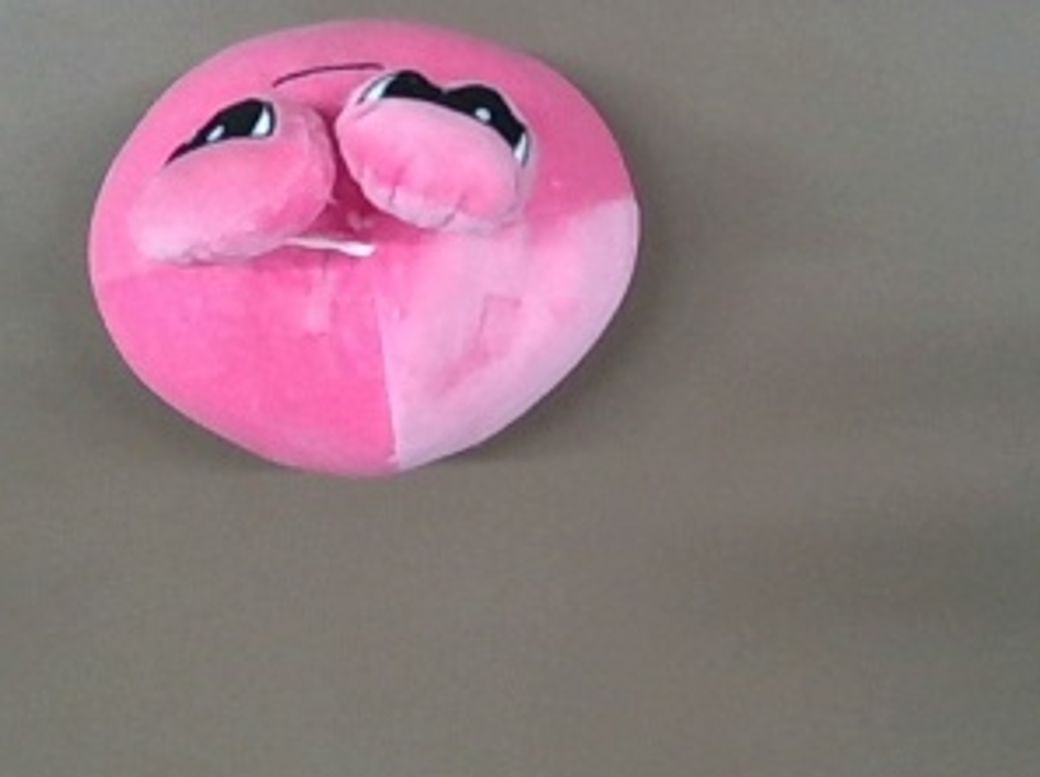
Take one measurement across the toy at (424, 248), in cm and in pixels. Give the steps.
Actual size ≈ 18.8 cm
Edge pixels: (89, 248), (639, 248)
Apparent size = 639 − 89 = 550 px
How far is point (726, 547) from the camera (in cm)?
56.2
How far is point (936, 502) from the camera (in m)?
0.556
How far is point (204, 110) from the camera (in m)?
0.429
